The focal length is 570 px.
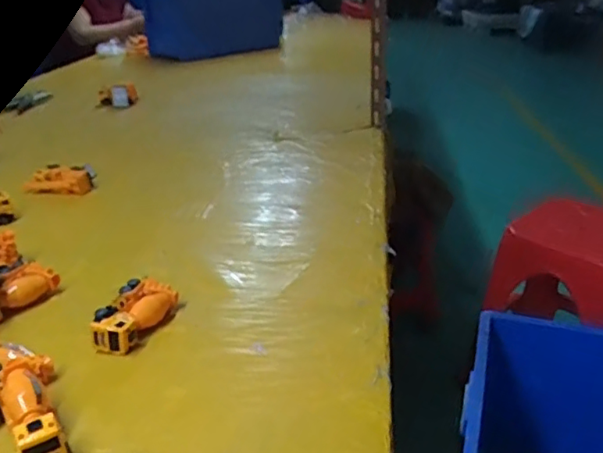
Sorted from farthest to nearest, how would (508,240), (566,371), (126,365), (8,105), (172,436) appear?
(8,105) → (508,240) → (566,371) → (126,365) → (172,436)

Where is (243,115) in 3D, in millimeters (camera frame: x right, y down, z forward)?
(-157, -300, 1541)

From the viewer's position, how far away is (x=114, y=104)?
1.659 meters

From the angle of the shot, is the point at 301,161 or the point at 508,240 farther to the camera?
the point at 508,240

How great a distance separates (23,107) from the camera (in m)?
1.646

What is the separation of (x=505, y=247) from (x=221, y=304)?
832 millimetres

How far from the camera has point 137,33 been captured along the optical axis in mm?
2665

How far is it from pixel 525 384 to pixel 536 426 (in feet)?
0.268

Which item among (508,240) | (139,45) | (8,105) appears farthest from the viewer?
(139,45)

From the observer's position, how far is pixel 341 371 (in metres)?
0.564

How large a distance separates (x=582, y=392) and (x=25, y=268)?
825mm

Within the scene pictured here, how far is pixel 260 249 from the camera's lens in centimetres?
81.6

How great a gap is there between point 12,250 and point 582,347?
0.825 m

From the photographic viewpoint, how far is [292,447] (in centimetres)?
48.0

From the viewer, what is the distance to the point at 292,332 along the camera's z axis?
0.619 m

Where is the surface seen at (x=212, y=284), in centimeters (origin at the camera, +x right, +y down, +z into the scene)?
(-11.5, 7.5, 73.3)

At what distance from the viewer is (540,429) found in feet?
3.076

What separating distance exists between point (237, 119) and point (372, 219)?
775 millimetres

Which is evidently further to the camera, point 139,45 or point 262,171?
point 139,45

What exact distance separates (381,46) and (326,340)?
0.844 meters

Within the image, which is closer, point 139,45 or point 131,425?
point 131,425

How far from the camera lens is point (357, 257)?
0.766 metres

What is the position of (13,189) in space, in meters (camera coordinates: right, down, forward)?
(-0.530, -0.068, 1.053)
